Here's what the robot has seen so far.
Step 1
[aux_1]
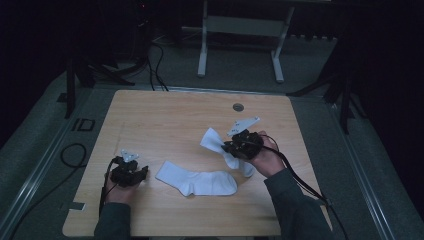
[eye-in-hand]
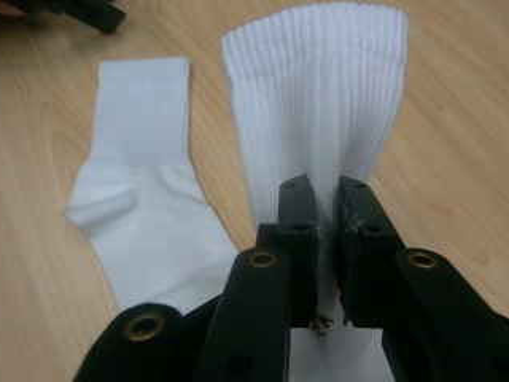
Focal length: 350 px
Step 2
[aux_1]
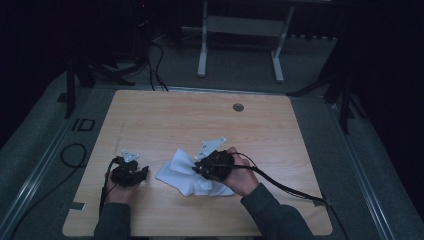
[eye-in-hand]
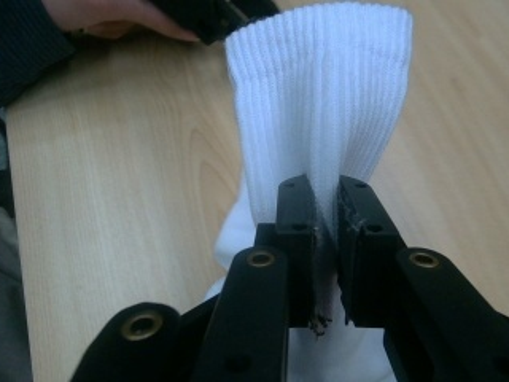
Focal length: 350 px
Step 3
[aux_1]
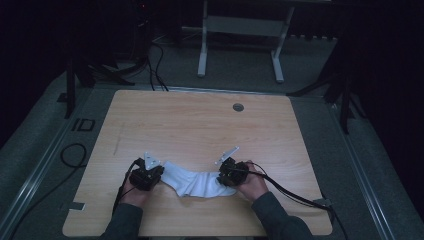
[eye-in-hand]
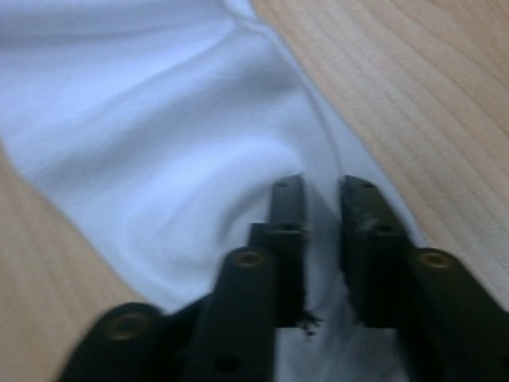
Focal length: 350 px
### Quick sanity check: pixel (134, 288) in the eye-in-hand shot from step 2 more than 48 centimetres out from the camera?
Nope

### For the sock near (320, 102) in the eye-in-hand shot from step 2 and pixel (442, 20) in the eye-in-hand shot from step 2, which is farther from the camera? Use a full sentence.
Of the two, the sock near (320, 102) in the eye-in-hand shot from step 2 and pixel (442, 20) in the eye-in-hand shot from step 2, the farther is pixel (442, 20) in the eye-in-hand shot from step 2.

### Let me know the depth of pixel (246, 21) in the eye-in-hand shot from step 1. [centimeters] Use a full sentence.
The depth at pixel (246, 21) in the eye-in-hand shot from step 1 is 32.1 centimetres.

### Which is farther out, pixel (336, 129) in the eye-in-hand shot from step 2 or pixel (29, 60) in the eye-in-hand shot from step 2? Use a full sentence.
Between pixel (336, 129) in the eye-in-hand shot from step 2 and pixel (29, 60) in the eye-in-hand shot from step 2, the greater distance from the camera belongs to pixel (29, 60) in the eye-in-hand shot from step 2.

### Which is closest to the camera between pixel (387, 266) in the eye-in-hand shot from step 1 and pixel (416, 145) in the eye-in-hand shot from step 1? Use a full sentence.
Of pixel (387, 266) in the eye-in-hand shot from step 1 and pixel (416, 145) in the eye-in-hand shot from step 1, the one in front from the camera's view is pixel (387, 266) in the eye-in-hand shot from step 1.

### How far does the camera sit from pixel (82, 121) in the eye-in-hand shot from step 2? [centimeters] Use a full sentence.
From where the picture was taken, pixel (82, 121) in the eye-in-hand shot from step 2 is about 26.5 centimetres away.

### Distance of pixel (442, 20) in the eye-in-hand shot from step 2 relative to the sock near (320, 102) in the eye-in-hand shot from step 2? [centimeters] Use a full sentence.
Taking depth into account, the sock near (320, 102) in the eye-in-hand shot from step 2 and pixel (442, 20) in the eye-in-hand shot from step 2 are 29.3 centimetres apart.

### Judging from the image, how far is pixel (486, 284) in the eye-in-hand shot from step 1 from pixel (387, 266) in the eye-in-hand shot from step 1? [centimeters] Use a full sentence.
In the real scene, pixel (486, 284) in the eye-in-hand shot from step 1 and pixel (387, 266) in the eye-in-hand shot from step 1 are separated by 21.1 centimetres, point to point.

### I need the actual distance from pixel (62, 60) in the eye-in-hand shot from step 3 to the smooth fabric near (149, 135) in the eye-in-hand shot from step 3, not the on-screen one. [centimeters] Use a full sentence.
The distance from pixel (62, 60) in the eye-in-hand shot from step 3 to the smooth fabric near (149, 135) in the eye-in-hand shot from step 3 is 3.9 centimetres.

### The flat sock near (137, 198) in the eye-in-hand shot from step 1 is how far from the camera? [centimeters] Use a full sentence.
The camera is separated from the flat sock near (137, 198) in the eye-in-hand shot from step 1 by 25.1 centimetres.

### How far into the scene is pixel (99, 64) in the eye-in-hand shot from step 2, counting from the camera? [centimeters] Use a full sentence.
The depth of pixel (99, 64) in the eye-in-hand shot from step 2 is 28.5 centimetres.

